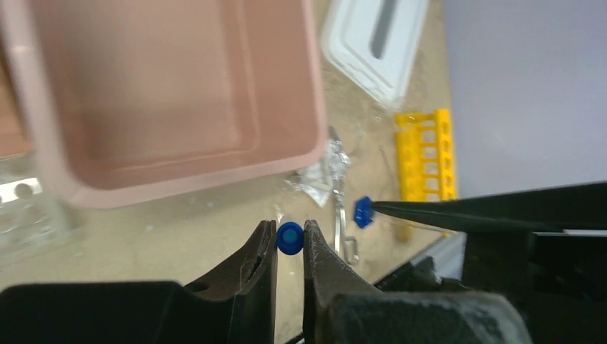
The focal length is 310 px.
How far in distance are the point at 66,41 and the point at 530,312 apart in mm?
408

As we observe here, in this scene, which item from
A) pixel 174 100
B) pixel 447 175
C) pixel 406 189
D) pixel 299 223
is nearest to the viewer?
pixel 174 100

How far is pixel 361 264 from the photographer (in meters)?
0.550

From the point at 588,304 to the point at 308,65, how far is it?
0.250m

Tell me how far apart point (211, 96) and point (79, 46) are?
0.429 ft

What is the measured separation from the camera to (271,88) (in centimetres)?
33.0

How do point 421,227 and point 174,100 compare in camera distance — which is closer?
point 174,100

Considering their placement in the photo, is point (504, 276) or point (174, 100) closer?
point (504, 276)

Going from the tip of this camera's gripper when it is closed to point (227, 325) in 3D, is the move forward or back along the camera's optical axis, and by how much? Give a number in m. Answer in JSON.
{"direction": "back", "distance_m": 0.098}

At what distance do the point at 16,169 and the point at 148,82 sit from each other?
0.138 metres

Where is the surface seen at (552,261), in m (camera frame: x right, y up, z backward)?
(0.136, -0.048, -0.169)

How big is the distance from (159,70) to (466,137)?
0.685 meters

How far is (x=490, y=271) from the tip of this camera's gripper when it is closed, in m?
0.133

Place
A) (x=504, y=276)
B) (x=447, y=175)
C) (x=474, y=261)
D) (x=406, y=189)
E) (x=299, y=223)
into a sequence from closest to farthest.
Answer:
(x=504, y=276), (x=474, y=261), (x=299, y=223), (x=447, y=175), (x=406, y=189)

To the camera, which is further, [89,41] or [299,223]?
[299,223]

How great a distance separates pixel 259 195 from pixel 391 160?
29.6cm

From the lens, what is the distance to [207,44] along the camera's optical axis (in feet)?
1.182

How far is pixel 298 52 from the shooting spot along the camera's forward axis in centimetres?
28.9

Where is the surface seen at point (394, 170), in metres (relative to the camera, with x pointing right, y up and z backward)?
(0.168, 0.008, -0.601)

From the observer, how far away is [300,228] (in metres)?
0.128

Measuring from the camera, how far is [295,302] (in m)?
0.458

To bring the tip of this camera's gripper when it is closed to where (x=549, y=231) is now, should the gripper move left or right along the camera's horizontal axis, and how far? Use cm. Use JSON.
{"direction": "right", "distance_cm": 13.2}

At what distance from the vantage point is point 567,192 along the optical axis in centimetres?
14.8

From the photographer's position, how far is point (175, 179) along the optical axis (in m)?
0.207

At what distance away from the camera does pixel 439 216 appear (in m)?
0.182

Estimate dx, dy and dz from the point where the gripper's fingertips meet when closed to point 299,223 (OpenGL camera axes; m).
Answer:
(-0.005, -0.047, -0.311)

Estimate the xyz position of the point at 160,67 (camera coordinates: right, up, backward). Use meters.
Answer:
(-0.159, 0.116, -0.329)
